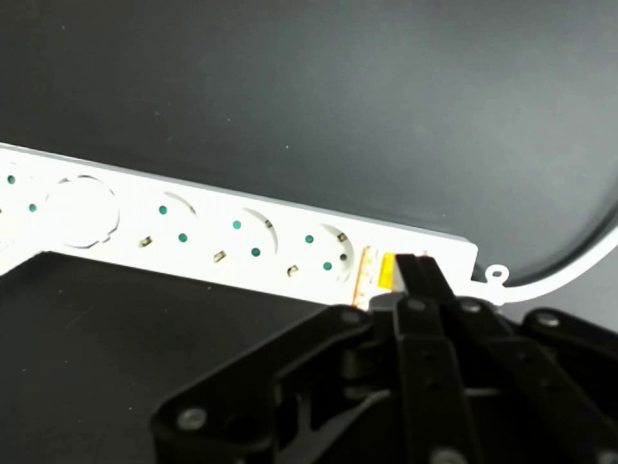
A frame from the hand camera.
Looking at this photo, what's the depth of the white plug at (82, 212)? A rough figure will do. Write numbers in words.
two hundred fifty-nine millimetres
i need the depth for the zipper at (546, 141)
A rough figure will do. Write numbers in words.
not in frame
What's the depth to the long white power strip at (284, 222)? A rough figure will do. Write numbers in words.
two hundred seventy-two millimetres
